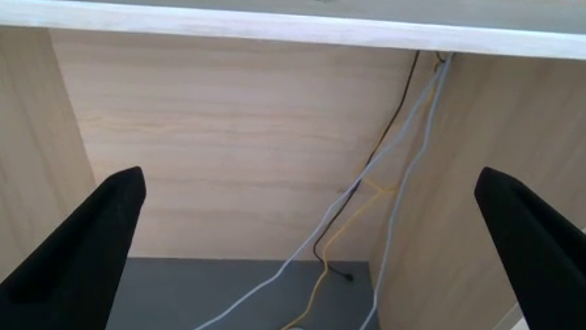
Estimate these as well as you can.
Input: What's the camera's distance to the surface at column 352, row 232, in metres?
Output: I'd estimate 1.182 metres.
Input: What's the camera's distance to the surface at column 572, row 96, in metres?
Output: I'd estimate 0.540 metres.
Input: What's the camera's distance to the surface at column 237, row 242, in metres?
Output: I'd estimate 1.201 metres.
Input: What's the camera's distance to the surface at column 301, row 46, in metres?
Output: I'd estimate 0.836 metres.
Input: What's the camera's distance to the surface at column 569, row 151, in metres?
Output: I'd estimate 0.534 metres.
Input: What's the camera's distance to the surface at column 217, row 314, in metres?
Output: I'd estimate 1.124 metres.
